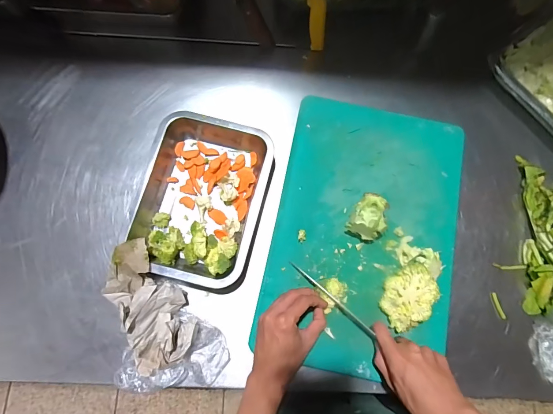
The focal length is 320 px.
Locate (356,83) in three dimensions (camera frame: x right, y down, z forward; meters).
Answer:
(0.153, -0.239, 0.618)

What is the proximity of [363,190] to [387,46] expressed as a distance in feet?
0.960

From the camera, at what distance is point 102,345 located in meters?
0.493

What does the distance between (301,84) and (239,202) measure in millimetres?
270

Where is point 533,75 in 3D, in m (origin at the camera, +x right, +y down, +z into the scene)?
(0.454, -0.232, 0.567)

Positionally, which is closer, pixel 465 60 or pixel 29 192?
pixel 29 192

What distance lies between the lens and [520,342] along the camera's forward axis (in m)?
0.514

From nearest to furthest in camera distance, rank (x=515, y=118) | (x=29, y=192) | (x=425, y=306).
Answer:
(x=425, y=306), (x=29, y=192), (x=515, y=118)

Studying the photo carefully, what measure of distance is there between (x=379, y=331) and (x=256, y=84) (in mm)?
479

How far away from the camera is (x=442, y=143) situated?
1.854 feet

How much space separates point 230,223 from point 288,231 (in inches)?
3.77

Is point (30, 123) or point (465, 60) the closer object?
point (30, 123)

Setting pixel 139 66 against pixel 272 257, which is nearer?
pixel 272 257

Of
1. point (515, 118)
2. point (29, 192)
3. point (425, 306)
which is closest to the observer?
point (425, 306)

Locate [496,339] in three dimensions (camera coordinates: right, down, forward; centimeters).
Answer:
(35.3, 21.2, 51.4)

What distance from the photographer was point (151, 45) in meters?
0.601

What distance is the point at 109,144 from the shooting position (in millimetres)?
555

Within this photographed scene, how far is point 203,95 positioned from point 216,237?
272 millimetres

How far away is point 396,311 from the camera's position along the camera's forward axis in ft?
1.586

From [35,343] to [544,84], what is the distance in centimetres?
94.2

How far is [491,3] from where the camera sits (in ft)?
2.085

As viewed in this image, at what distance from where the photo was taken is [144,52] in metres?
0.601

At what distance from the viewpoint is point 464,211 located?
55.5 centimetres
